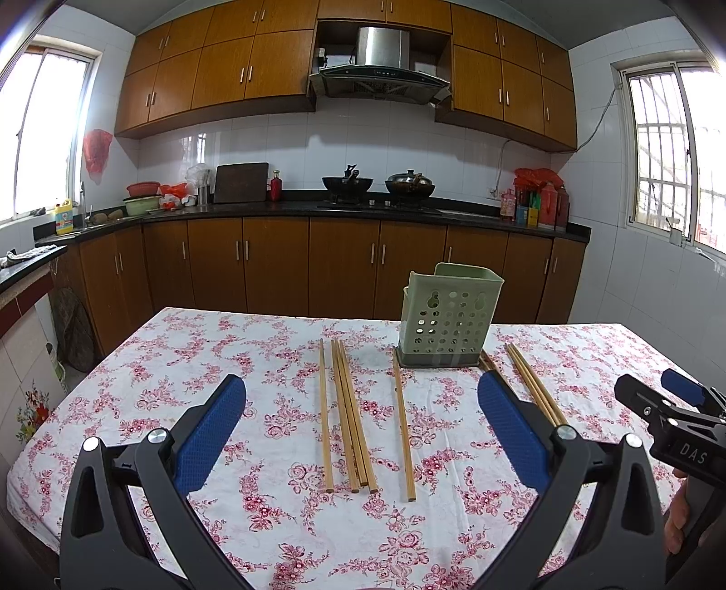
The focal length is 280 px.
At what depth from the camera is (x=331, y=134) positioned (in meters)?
1.80

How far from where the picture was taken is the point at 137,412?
0.24 m

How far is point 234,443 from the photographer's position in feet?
0.79

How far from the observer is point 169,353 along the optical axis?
360 millimetres

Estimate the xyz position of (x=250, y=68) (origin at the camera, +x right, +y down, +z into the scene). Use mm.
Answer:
(-717, -1455, 1250)

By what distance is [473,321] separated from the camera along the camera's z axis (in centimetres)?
38.0

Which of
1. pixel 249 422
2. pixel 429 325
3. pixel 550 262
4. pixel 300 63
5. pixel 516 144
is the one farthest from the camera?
pixel 516 144

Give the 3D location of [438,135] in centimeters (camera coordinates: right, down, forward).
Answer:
(58.1, -121.8, 182.8)

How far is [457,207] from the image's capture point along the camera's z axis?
6.629 ft

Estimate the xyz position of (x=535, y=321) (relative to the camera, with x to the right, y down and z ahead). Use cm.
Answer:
(126.8, 18.9, 176.3)

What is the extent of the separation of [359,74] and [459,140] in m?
0.96

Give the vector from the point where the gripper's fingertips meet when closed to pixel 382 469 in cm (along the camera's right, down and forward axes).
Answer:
(2.0, 13.4, 10.3)

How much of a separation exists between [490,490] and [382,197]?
71.43 inches

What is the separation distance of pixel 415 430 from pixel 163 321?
498mm

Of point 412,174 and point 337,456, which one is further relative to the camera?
point 412,174

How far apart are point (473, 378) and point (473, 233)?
134.1cm

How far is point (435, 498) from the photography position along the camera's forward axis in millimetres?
199

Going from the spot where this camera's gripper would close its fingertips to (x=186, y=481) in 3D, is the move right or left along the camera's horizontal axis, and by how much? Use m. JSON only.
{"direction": "left", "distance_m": 0.053}

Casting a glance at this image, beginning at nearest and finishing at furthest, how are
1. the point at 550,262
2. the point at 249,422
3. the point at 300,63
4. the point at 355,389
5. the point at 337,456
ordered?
the point at 337,456 < the point at 249,422 < the point at 355,389 < the point at 300,63 < the point at 550,262

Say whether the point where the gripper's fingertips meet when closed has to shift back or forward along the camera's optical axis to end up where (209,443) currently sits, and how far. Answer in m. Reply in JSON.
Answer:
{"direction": "back", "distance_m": 0.054}

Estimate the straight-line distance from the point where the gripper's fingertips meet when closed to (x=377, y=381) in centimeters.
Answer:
25.2

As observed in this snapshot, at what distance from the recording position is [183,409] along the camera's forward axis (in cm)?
26.6

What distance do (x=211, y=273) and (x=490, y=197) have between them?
2.11m

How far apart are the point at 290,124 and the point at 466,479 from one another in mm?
2203

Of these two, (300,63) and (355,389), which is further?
(300,63)

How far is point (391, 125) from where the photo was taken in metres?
1.79

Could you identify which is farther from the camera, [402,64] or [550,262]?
[550,262]
